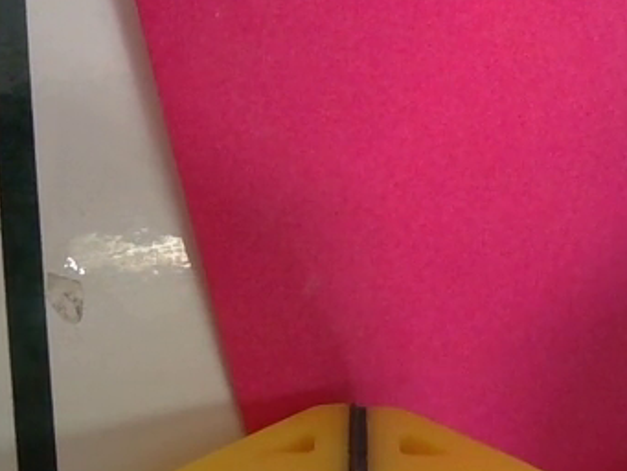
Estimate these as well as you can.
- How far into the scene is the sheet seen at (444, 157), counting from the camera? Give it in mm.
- 103 mm.
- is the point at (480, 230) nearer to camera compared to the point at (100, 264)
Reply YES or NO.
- NO.
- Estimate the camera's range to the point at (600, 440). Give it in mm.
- 120 mm.
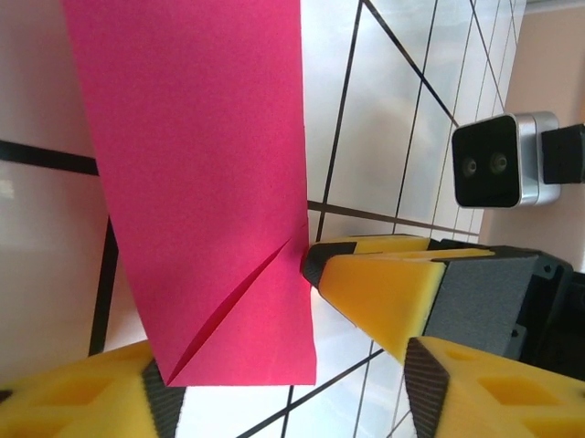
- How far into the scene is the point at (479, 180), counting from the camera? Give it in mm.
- 172 mm.
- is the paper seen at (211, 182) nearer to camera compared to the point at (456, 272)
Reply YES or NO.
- YES.
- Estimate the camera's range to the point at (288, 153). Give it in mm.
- 125 mm.
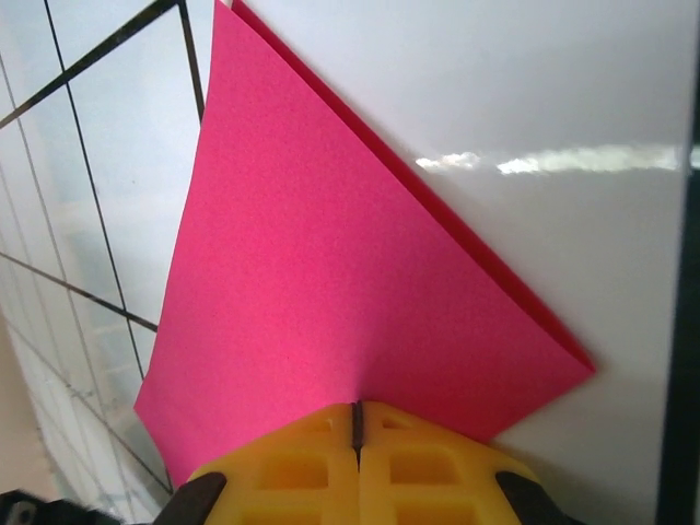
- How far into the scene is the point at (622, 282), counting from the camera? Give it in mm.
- 53 mm.
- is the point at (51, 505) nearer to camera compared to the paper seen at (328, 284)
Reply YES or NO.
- NO.
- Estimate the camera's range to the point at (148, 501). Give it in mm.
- 266 mm.
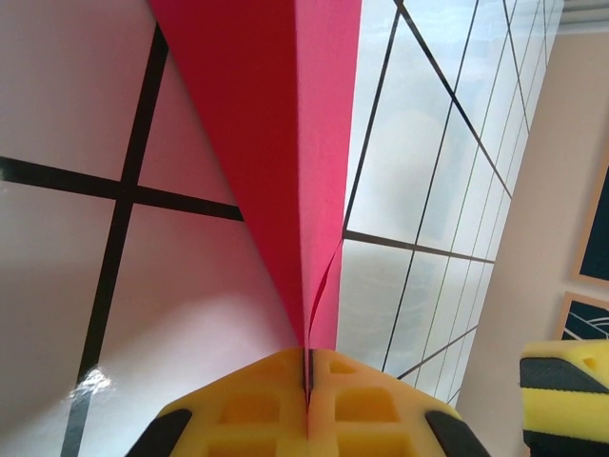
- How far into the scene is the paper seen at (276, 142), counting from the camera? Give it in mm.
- 95 mm.
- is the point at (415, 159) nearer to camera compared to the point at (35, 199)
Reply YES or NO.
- NO.
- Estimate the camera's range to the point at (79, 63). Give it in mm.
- 68 mm.
